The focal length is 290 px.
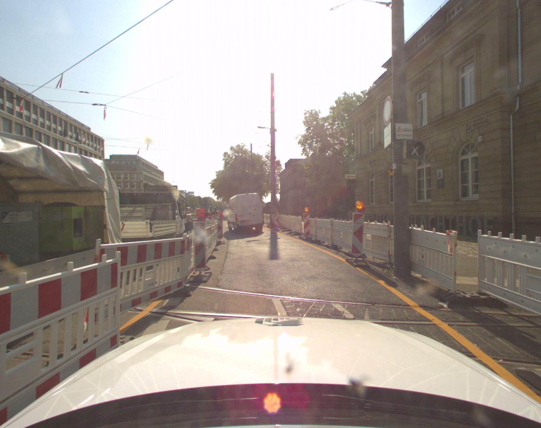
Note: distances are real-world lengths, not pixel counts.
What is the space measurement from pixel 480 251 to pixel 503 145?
9965 mm

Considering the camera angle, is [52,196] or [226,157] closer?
[52,196]

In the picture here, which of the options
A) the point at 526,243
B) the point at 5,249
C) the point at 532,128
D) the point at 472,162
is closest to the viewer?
the point at 5,249

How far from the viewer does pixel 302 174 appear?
54427 mm

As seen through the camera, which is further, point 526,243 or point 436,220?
point 436,220

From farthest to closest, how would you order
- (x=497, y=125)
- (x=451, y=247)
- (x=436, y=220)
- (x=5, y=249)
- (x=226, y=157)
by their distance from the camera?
(x=226, y=157)
(x=436, y=220)
(x=497, y=125)
(x=451, y=247)
(x=5, y=249)

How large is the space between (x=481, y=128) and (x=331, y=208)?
4259 centimetres

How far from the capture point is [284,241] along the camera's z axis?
13953 millimetres

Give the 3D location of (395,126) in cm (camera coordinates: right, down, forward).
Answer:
(258, -176, 585)

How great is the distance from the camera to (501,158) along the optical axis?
38.3 feet

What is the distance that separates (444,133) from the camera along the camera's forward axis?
48.5 feet

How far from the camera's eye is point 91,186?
4841 millimetres

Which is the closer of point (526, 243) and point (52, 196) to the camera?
point (52, 196)

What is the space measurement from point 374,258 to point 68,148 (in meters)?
84.5

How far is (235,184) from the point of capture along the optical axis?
65.4m

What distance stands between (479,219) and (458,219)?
1.11 m

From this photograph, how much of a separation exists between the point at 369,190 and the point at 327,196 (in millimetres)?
31636

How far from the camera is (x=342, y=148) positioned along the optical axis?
147ft

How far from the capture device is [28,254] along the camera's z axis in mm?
4193

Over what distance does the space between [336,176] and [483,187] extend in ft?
109

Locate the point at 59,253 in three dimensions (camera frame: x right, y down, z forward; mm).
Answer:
(-3308, 617, 4620)

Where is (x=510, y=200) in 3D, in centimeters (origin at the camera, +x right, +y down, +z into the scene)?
(991, -56, 1171)

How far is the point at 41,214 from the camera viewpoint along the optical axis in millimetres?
4557
